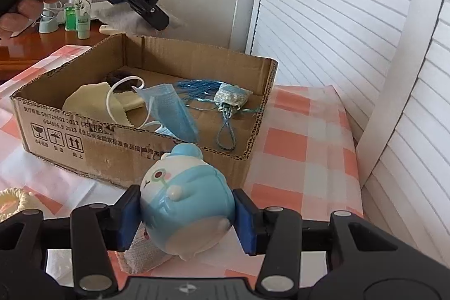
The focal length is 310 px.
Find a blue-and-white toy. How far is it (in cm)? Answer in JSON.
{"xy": [187, 201], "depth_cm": 11.5}
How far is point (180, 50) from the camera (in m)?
0.471
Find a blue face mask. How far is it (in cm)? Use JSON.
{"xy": [166, 108], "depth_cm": 26.7}
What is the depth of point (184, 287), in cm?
5.5
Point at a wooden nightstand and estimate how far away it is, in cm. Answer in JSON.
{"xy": [17, 54], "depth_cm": 70.0}
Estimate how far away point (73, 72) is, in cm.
39.1
